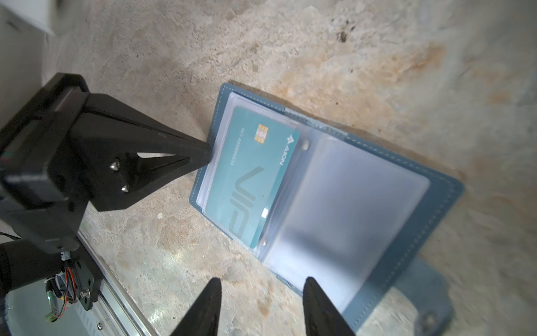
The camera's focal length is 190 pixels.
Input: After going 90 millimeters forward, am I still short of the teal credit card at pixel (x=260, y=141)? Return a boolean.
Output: false
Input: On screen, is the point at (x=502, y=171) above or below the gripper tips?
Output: above
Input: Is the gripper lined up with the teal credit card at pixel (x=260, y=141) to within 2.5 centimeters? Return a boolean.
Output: false
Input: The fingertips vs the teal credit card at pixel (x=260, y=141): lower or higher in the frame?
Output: lower
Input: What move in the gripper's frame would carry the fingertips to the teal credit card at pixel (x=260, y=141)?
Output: 2 millimeters right, 51 millimeters up, 67 millimeters forward
